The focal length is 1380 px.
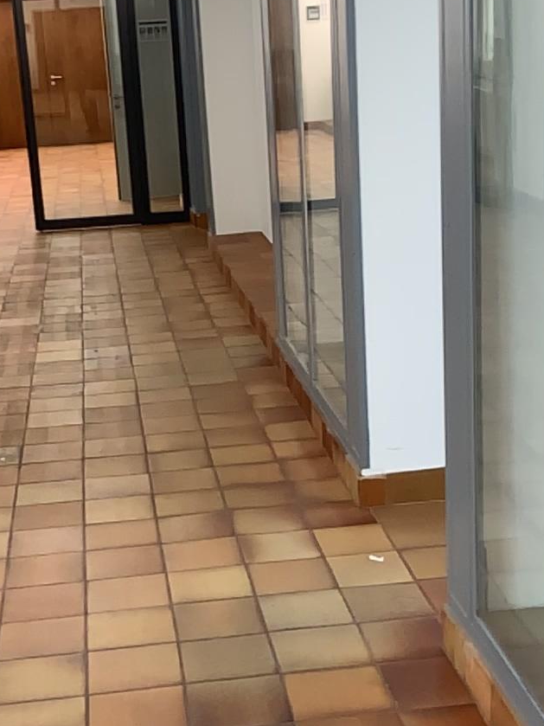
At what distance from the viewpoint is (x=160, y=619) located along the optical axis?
3831 mm

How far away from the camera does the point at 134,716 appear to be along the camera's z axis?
329 centimetres

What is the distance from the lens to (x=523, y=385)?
340 centimetres

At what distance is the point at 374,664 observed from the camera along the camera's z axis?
3509 mm

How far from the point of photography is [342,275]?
4612mm

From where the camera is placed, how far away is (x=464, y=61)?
10.1 ft

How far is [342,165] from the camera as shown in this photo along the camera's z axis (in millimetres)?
4486
